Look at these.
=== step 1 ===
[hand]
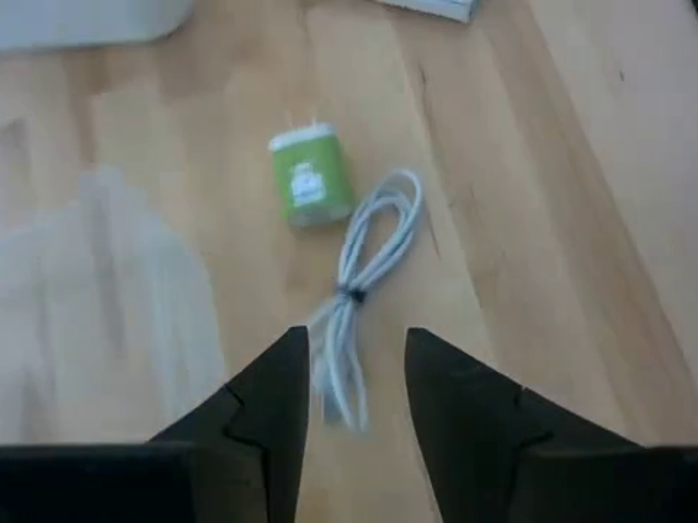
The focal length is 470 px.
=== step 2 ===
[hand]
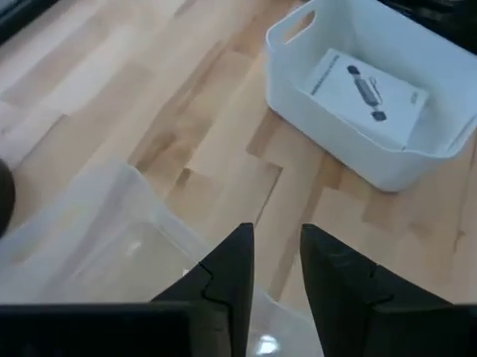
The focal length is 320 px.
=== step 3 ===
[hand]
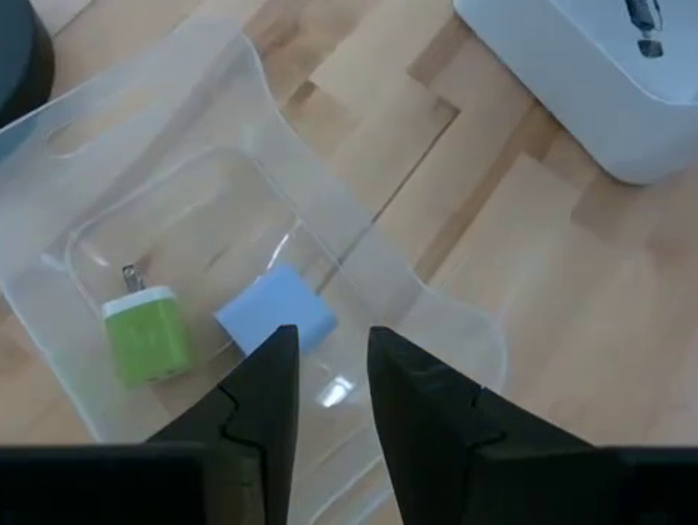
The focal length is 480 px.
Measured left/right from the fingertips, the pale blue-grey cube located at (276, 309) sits 0.018 m to the left.
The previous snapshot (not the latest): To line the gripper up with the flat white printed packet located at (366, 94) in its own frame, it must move 0.027 m up.
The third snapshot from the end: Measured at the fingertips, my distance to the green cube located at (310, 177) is 0.118 m.
